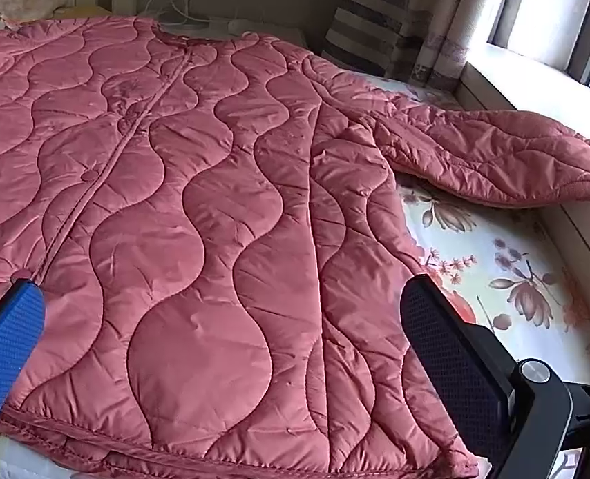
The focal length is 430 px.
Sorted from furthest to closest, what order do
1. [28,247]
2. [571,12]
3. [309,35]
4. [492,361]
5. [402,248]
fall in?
[309,35]
[571,12]
[402,248]
[28,247]
[492,361]

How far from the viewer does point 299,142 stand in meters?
0.39

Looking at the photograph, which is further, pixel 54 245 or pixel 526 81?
pixel 526 81

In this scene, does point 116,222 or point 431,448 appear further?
point 116,222

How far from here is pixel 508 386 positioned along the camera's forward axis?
0.238ft

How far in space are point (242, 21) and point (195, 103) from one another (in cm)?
84.9

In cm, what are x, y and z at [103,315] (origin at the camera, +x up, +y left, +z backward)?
(-4.6, 10.5, -22.2)

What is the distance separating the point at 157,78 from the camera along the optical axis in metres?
0.45

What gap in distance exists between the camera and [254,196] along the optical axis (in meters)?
0.34

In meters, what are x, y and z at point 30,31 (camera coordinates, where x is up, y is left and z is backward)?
(0.283, 0.367, -0.458)

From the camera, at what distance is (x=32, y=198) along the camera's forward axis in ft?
0.90

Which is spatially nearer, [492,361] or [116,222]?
[492,361]

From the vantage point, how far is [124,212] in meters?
0.29

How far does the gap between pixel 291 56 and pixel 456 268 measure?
374 mm

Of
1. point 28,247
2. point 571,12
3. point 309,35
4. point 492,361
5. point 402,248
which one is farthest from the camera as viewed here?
point 309,35

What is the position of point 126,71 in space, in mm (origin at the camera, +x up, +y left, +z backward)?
(200, 200, -454)

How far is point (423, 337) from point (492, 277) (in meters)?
0.30

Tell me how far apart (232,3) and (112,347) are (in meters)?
1.22

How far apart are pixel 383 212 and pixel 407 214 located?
0.236ft

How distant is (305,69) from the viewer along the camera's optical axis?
54.5 cm

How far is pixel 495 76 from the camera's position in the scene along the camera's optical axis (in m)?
0.61

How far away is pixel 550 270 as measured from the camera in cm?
39.0

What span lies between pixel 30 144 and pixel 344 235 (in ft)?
0.91
